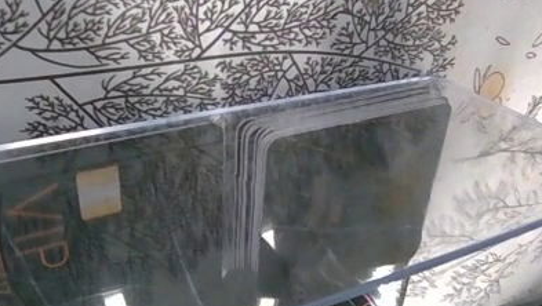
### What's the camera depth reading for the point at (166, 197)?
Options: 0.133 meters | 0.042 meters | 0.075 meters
0.133 meters

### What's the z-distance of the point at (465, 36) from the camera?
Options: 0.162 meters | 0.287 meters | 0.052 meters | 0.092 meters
0.162 meters

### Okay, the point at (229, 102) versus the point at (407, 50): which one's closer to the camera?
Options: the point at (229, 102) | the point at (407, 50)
the point at (229, 102)

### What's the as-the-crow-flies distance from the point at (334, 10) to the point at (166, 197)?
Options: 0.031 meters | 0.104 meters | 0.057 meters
0.057 meters

